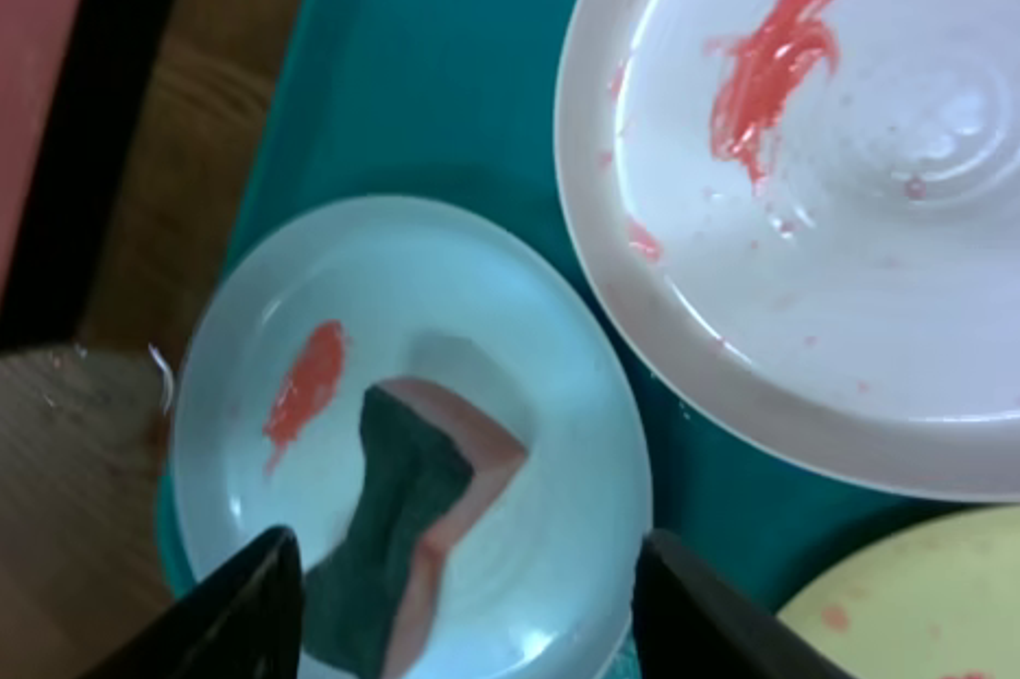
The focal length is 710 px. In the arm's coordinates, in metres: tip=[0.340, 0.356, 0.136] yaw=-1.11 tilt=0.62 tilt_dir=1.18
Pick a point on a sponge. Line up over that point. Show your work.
Sponge: at (409, 529)
Spot straight below the gripper: (648, 434)
Gap right in the image: about -0.072 m
Gap up in the image: about -0.033 m
Image right, in the arm's axes = (cos(yaw), sin(yaw)) = (cos(-1.11), sin(-1.11)) = (0.445, -0.896)
Image up, in the arm's axes = (-sin(yaw), cos(yaw)) = (0.896, 0.445)
Move = gap right * image right + gap up * image up = -0.072 * (0.445, -0.896) + (-0.033) * (0.896, 0.445) = (-0.062, 0.050) m
Goal = tip + move = (0.340, 0.356) + (-0.062, 0.050) = (0.278, 0.406) m
Length of the move = sqrt((-0.062)^2 + 0.050^2) = 0.080 m
Lined up to begin with (within 0.02 m)? 0.080 >= 0.02, so no
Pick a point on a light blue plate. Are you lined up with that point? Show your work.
Light blue plate: at (494, 322)
Spot straight below the gripper: (648, 434)
Gap right in the image: about -0.054 m
Gap up in the image: about 0.033 m
Image right, in the arm's axes = (cos(yaw), sin(yaw)) = (cos(-1.11), sin(-1.11)) = (0.445, -0.896)
Image up, in the arm's axes = (-sin(yaw), cos(yaw)) = (0.896, 0.445)
Move = gap right * image right + gap up * image up = -0.054 * (0.445, -0.896) + 0.033 * (0.896, 0.445) = (0.006, 0.063) m
Goal = tip + move = (0.340, 0.356) + (0.006, 0.063) = (0.346, 0.419) m
Length of the move = sqrt(0.006^2 + 0.063^2) = 0.063 m
Lined up (within 0.02 m)? 0.063 >= 0.02, so no
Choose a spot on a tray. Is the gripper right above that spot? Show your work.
Tray: at (431, 70)
Spot straight below the gripper: (648, 434)
Gap right in the image: about -0.080 m
Gap up in the image: about 0.125 m
Image right, in the arm's axes = (cos(yaw), sin(yaw)) = (cos(-1.11), sin(-1.11)) = (0.445, -0.896)
Image up, in the arm's axes = (-sin(yaw), cos(yaw)) = (0.896, 0.445)
Move = gap right * image right + gap up * image up = -0.080 * (0.445, -0.896) + 0.125 * (0.896, 0.445) = (0.076, 0.127) m
Goal = tip + move = (0.340, 0.356) + (0.076, 0.127) = (0.416, 0.483) m
Length of the move = sqrt(0.076^2 + 0.127^2) = 0.148 m
Lined up (within 0.02 m)? 0.148 >= 0.02, so no
